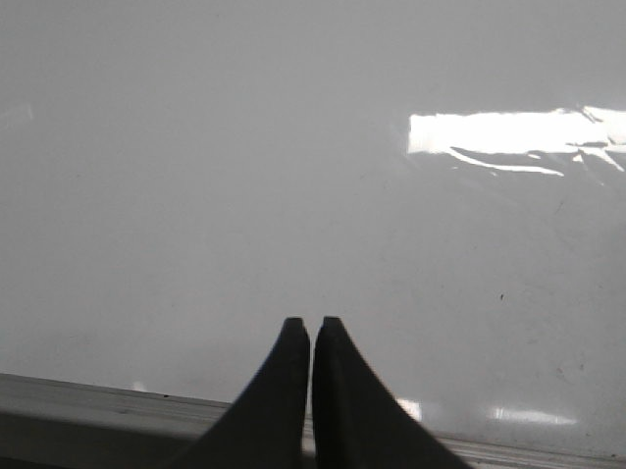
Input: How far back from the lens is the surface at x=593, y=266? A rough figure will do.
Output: 10 inches.
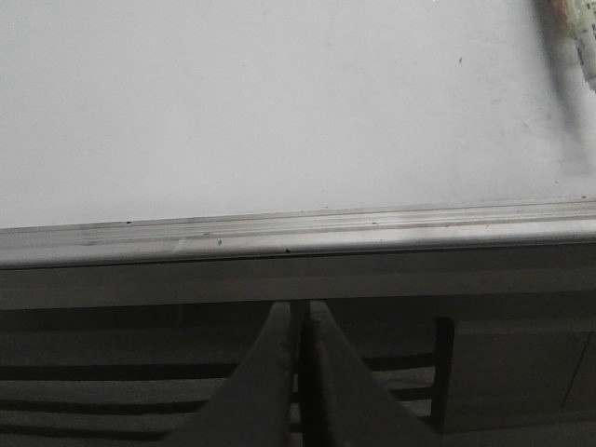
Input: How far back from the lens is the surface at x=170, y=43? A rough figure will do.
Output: 9 inches.
